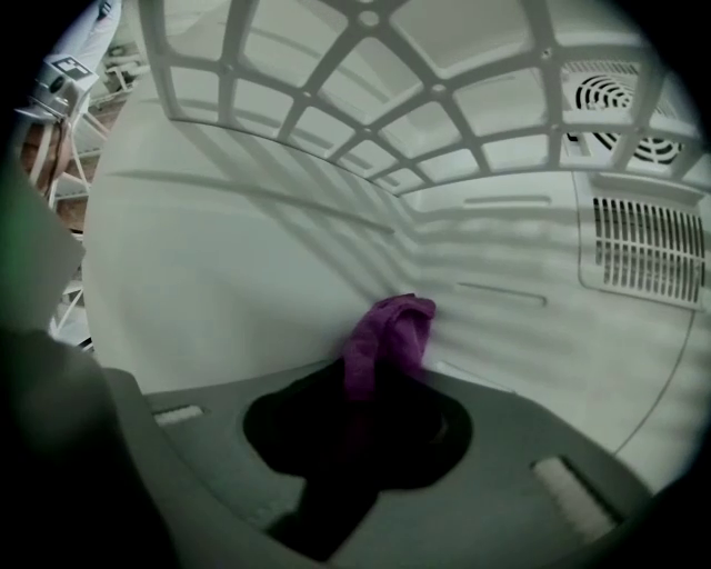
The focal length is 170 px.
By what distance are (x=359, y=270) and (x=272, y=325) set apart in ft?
0.205

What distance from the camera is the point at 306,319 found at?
0.314ft

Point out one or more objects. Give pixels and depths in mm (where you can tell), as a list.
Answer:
- white inner wall [223,257]: 66 mm
- purple cloth [388,335]
- round fan cover [617,101]

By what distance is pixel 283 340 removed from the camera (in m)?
0.089

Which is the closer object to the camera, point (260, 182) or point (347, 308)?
point (260, 182)

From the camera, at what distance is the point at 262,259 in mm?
77

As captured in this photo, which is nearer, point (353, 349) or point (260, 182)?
point (260, 182)

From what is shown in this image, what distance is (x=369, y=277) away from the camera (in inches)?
4.59

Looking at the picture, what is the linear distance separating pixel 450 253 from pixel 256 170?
12.8 cm

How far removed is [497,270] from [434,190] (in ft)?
0.253

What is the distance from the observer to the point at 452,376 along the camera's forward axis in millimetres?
100

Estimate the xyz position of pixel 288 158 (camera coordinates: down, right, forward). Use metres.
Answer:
(-0.063, -0.036, 0.071)

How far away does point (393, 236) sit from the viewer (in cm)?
12.4

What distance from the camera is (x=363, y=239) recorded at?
0.109 meters

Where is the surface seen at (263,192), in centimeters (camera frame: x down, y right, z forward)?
(-4.3, -4.6, 7.0)

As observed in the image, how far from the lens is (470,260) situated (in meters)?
0.099

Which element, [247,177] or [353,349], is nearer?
[247,177]

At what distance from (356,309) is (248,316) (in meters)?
0.067
